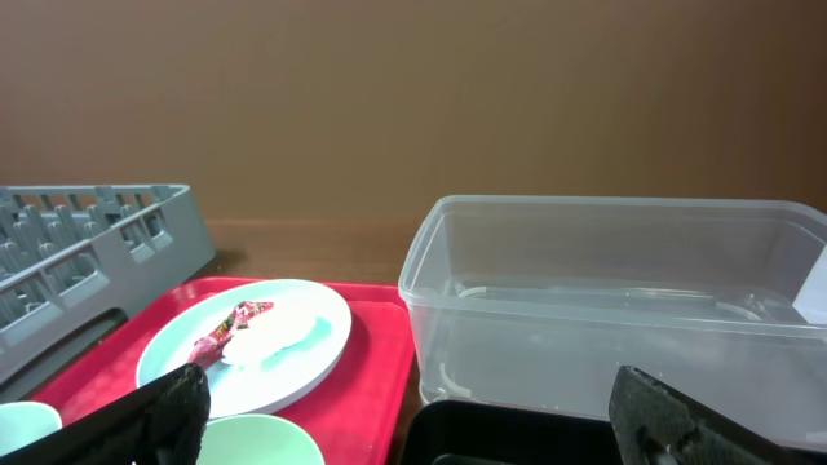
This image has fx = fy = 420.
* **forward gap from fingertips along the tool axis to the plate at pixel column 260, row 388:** 18cm
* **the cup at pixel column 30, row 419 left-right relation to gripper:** left
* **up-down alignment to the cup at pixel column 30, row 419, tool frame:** 16cm down
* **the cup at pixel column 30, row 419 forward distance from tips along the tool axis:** 13cm
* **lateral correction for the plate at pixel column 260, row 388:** left
